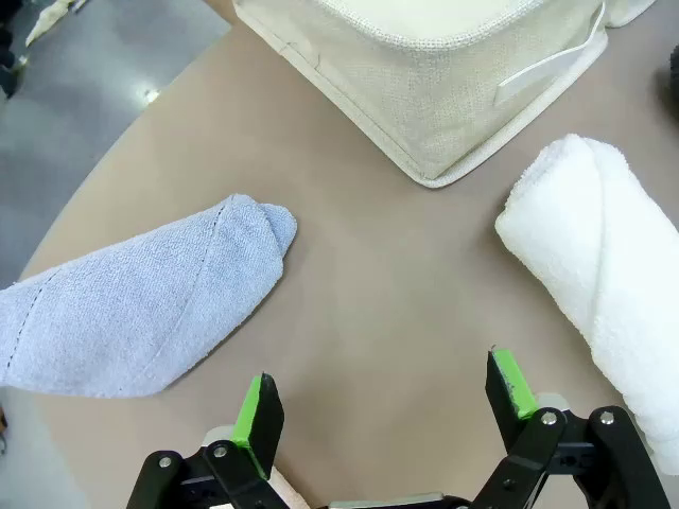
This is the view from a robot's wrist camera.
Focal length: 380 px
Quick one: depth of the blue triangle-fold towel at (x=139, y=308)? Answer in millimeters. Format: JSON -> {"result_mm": 194}
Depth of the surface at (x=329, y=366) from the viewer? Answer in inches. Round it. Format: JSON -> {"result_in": 10}
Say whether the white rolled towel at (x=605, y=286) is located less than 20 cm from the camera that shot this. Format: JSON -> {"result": true}
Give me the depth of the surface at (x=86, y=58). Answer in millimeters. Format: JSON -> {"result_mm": 1691}
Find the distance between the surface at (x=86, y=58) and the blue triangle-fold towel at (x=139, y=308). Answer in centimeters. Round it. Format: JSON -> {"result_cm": 235}
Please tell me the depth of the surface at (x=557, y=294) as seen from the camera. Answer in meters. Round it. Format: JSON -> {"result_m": 0.17}
